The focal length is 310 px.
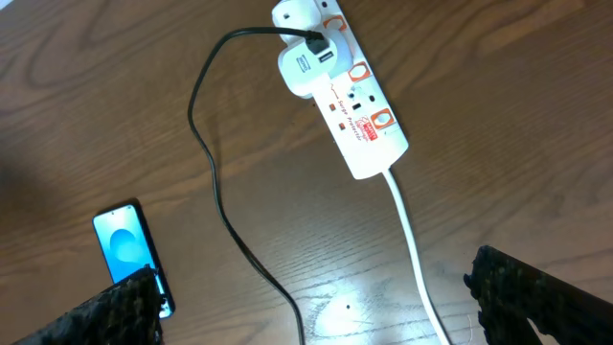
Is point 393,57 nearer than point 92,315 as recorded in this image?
No

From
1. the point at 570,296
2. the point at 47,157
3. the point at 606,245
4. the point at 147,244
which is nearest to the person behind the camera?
the point at 570,296

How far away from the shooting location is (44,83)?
41.9 cm

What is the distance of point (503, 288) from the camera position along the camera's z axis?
0.253ft

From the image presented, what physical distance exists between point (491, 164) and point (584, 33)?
14.6 centimetres

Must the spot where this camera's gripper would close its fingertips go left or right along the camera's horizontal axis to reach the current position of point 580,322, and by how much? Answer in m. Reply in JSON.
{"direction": "right", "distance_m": 0.053}

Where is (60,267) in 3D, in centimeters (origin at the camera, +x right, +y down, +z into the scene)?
(-34.8, 13.9, 44.1)

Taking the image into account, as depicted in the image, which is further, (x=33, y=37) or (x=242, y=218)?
(x=33, y=37)

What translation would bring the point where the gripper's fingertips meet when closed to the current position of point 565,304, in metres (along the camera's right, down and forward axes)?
(0.053, -0.008, -0.033)

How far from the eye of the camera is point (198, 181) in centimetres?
38.6

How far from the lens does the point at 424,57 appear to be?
32.2 cm

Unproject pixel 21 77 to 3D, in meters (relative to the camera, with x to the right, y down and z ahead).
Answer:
(-0.390, -0.130, 0.426)

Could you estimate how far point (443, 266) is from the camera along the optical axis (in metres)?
0.334

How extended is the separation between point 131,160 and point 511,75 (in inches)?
17.70

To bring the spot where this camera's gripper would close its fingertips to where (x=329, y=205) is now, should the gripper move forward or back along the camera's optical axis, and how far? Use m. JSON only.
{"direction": "forward", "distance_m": 0.259}

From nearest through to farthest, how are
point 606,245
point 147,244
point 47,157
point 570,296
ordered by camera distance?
point 570,296 < point 606,245 < point 147,244 < point 47,157

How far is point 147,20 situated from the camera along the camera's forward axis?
1.250ft

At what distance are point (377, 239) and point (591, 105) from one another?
24.3cm

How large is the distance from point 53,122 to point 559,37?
0.607 metres

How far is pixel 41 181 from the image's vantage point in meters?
0.435

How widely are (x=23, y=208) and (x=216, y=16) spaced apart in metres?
0.393

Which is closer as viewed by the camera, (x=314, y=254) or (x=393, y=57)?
(x=393, y=57)

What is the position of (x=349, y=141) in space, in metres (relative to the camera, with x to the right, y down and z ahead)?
(0.047, -0.030, 0.320)

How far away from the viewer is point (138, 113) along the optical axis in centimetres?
39.5

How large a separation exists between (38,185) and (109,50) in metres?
0.220

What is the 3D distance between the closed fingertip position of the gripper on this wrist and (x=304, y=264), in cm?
28.2

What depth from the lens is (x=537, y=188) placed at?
310 mm
